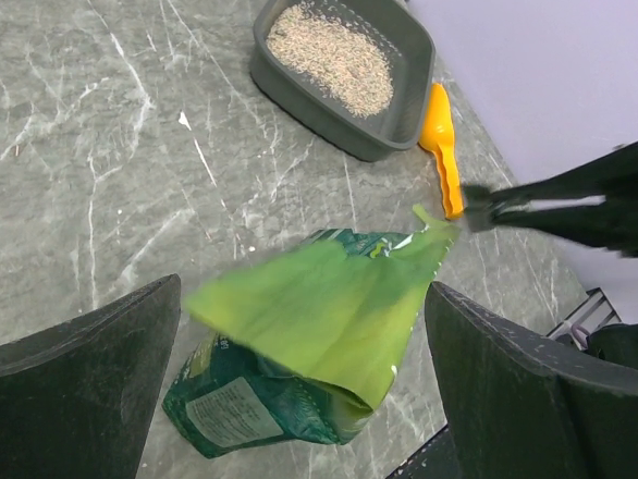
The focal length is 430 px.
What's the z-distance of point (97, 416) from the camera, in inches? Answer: I'd estimate 3.7 inches.
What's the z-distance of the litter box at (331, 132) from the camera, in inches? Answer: I'd estimate 21.3 inches.
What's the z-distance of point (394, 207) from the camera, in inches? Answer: I'd estimate 22.9 inches.
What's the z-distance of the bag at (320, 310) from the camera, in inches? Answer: I'd estimate 9.7 inches.
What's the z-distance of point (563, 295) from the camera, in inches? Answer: I'd estimate 28.1 inches.
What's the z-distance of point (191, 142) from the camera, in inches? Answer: I'd estimate 17.9 inches.
